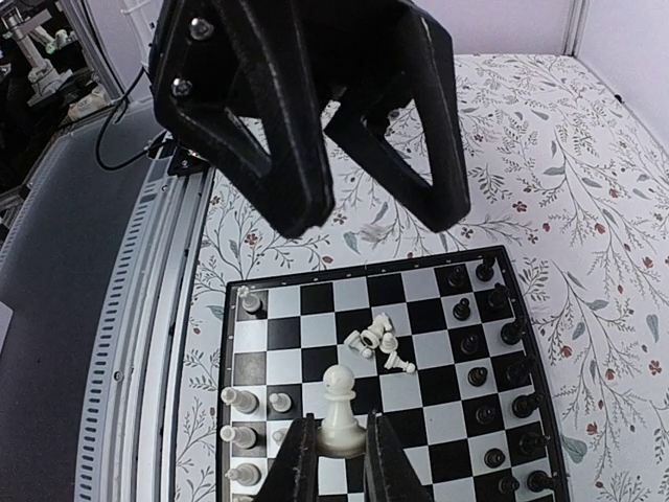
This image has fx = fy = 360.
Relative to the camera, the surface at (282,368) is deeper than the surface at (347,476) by 58 mm.
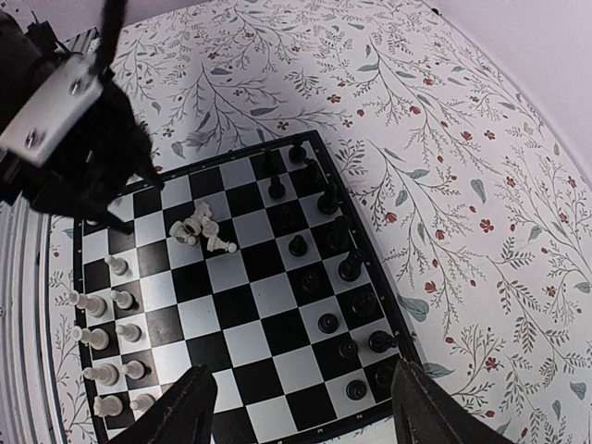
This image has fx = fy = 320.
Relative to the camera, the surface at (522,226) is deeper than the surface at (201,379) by 204 mm.
